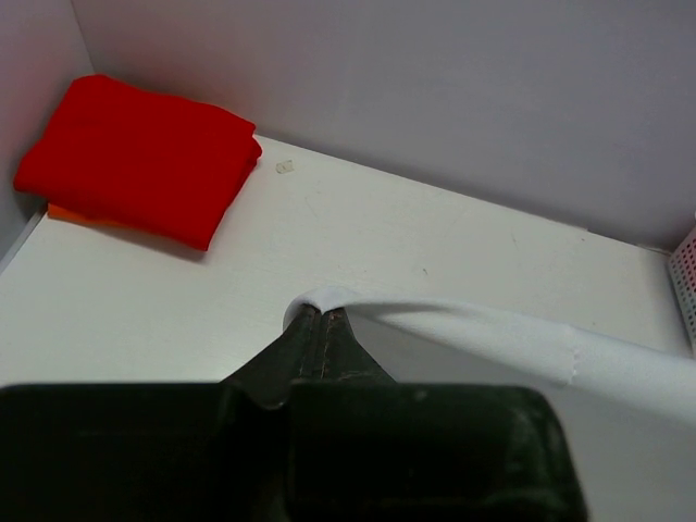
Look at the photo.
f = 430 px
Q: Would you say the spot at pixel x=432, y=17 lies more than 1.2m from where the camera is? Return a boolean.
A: False
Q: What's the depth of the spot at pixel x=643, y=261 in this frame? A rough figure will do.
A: 0.71m.
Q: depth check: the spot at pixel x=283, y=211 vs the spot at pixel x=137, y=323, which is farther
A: The spot at pixel x=283, y=211.
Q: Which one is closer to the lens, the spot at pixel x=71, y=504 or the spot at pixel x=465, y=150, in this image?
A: The spot at pixel x=71, y=504.
